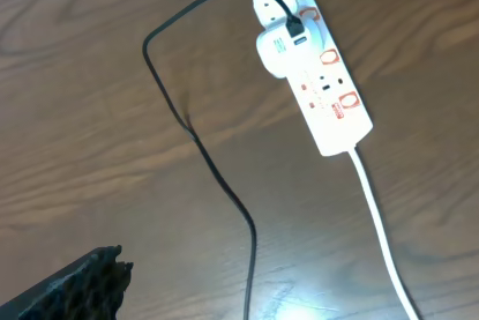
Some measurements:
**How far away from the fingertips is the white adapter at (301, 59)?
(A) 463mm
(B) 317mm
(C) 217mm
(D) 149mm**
(B)

